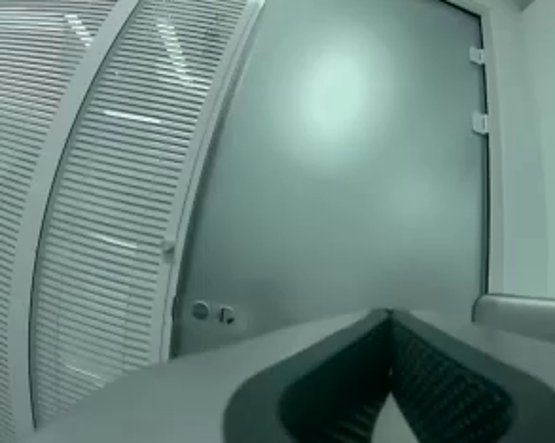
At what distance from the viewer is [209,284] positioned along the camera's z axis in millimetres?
733

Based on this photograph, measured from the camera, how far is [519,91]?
741 millimetres

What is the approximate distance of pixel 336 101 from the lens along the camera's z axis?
772 millimetres

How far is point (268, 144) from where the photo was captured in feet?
2.508

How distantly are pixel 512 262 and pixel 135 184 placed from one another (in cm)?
107.5

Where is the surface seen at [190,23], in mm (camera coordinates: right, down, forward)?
(-314, -585, 807)

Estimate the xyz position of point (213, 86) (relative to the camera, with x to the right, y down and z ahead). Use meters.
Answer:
(-0.196, -0.363, 0.779)

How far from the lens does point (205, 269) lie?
29.03 inches

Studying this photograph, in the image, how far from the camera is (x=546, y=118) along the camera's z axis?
67.9 centimetres

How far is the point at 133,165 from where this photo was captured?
760 mm

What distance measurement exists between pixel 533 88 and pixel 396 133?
0.704 m

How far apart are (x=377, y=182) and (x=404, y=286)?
11.63 inches

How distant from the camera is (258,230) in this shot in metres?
0.743

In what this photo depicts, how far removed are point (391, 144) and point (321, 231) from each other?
1.062 feet

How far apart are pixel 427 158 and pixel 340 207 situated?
1.020 feet

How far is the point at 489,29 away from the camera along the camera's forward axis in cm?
78.1

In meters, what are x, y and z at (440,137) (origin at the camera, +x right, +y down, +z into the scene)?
(0.490, -0.258, 0.753)

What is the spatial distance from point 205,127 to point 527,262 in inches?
40.67
